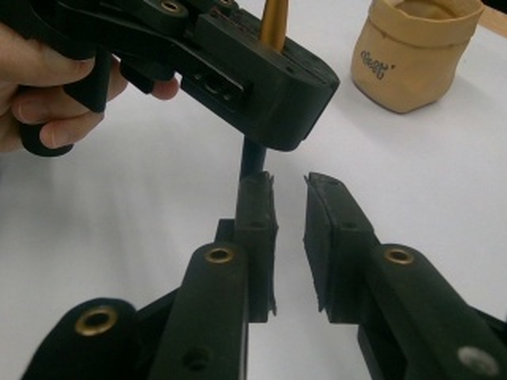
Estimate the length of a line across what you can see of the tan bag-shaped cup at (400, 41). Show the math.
Actual span: about 7.4 cm
Endpoints: (363, 27), (456, 63)
Span in pixels = sqrt((456 - 363)^2 + (63 - 27)^2) = 100 px
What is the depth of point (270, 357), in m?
0.165
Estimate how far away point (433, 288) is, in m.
0.062
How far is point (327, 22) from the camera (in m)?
0.392
